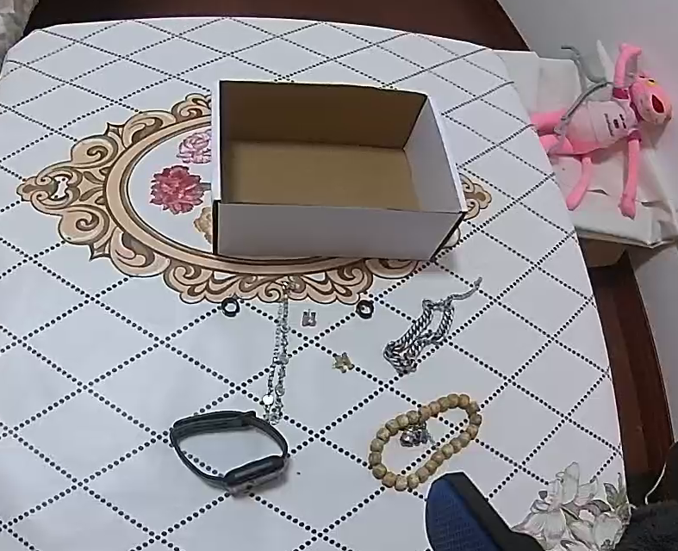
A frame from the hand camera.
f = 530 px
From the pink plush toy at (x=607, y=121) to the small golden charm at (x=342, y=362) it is 79.8 cm.
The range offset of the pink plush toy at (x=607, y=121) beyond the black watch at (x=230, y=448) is 54.4 cm.
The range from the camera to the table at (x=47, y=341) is 33.2 cm.
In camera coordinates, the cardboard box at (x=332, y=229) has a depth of 38.1 cm.
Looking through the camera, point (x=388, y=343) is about 38.7 cm away.
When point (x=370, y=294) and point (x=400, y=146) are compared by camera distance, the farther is point (x=400, y=146).
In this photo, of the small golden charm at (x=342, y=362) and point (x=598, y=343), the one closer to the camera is the small golden charm at (x=342, y=362).
